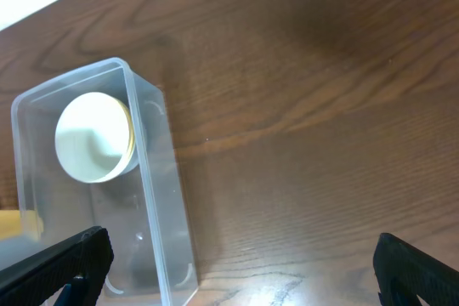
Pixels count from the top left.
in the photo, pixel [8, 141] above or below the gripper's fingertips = Above.
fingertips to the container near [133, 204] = 13.9 inches.
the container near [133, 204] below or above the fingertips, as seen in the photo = Above.
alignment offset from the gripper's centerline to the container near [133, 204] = 6.3 inches left and 6.7 inches down.
